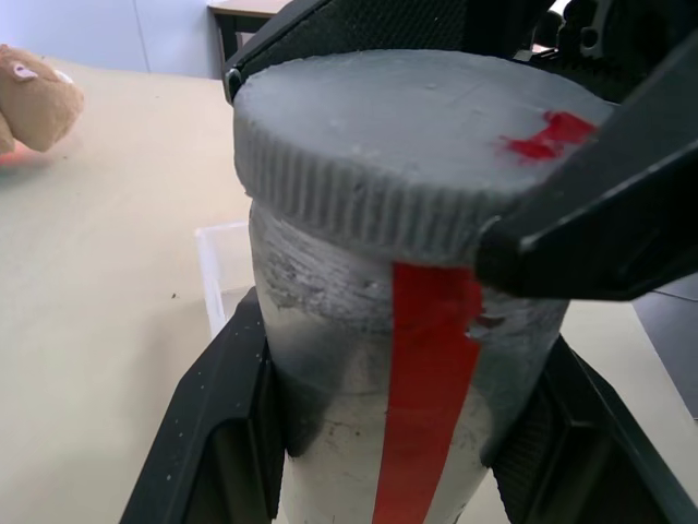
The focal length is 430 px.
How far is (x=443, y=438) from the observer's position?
60 mm

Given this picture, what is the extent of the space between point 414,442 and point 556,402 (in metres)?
0.021

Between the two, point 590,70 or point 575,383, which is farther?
point 590,70

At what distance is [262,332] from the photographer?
0.069m

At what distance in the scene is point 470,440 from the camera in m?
0.062

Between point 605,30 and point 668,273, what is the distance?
6.6cm

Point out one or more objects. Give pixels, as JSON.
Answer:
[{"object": "jar", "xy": [420, 371]}]

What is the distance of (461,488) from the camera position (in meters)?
0.071

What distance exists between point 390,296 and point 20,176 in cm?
47.5

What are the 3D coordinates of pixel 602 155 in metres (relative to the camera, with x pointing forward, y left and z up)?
(0.048, -0.029, 0.012)

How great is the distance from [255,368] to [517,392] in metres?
0.038

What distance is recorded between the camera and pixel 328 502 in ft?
0.241

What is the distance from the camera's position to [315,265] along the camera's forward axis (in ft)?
0.176

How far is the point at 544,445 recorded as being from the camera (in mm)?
60

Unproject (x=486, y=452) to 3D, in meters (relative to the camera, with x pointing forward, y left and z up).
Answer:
(0.067, -0.022, -0.030)

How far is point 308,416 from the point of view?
0.210 ft

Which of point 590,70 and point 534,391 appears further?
point 590,70
